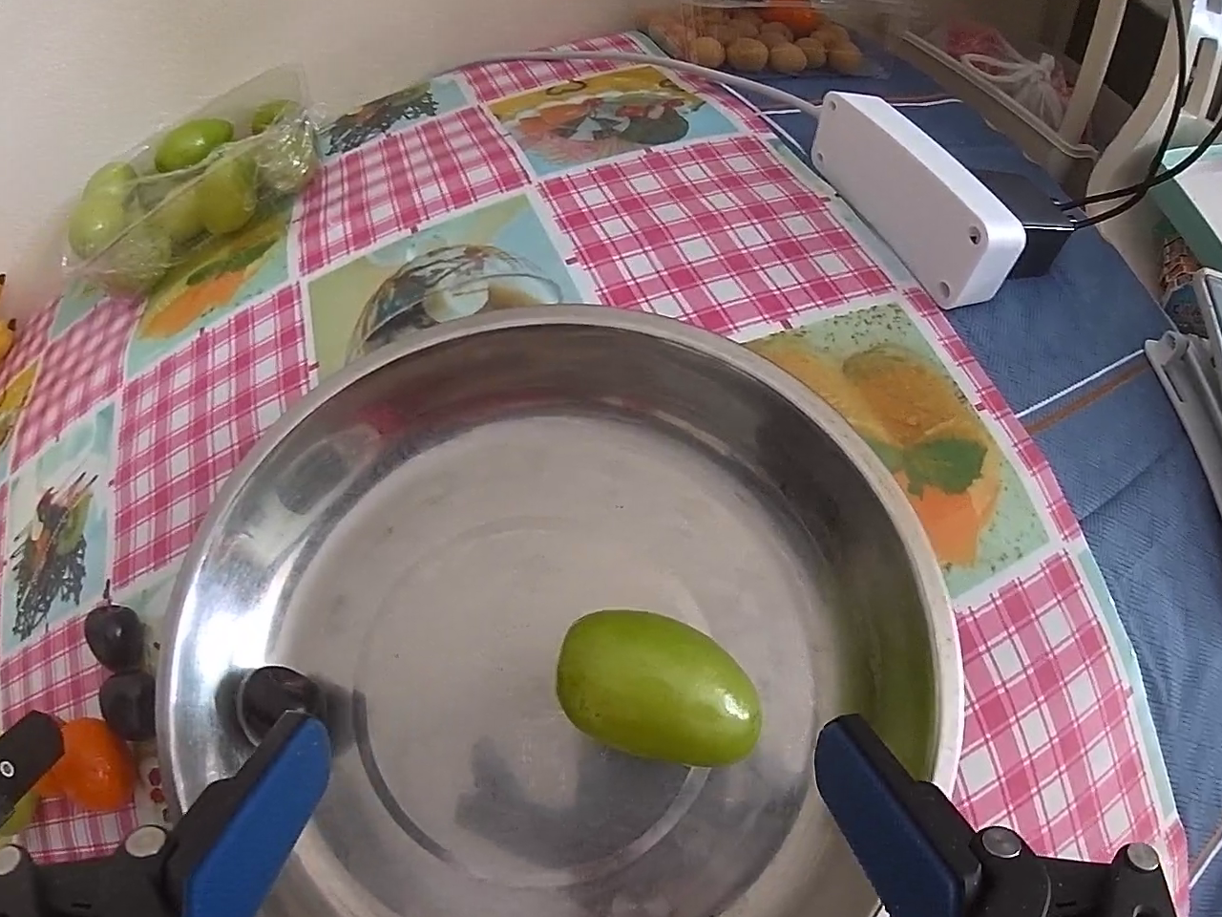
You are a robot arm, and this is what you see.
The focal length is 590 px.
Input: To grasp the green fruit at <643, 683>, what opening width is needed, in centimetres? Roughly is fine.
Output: 3
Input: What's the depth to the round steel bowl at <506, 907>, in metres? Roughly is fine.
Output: 0.15
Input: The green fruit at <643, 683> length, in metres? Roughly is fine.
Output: 0.05
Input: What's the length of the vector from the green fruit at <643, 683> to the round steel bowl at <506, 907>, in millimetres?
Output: 83
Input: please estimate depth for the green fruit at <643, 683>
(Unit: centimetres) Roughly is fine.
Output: 13
